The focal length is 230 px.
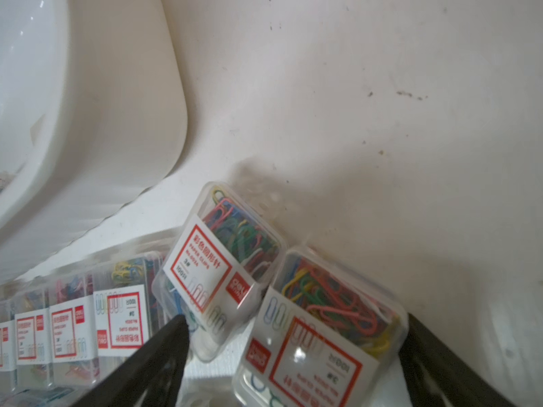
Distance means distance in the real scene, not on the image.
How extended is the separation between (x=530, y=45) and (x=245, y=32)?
128 millimetres

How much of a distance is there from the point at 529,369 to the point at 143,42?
0.677ft

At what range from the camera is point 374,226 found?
97 mm

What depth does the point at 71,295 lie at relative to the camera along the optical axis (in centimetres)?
16.8

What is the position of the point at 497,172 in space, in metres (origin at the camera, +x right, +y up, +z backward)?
(0.085, 0.011, -0.078)

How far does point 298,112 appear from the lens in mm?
114

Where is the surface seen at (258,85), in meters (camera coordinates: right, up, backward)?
(-0.006, 0.061, -0.125)

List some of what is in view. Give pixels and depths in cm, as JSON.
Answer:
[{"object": "clip box", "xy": [322, 328], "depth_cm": 8.3}, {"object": "leaning box", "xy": [224, 268], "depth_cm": 10.4}]

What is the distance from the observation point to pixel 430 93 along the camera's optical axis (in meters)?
0.088

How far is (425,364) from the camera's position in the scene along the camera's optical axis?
3.01 inches

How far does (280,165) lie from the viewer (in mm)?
118

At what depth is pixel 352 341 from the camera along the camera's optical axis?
0.079m

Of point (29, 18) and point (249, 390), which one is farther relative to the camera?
point (29, 18)

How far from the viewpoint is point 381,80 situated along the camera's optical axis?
0.097m

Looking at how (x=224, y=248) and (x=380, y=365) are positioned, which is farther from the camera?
(x=224, y=248)

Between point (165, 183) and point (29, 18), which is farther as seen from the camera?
point (29, 18)

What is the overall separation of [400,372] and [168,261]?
0.116 meters
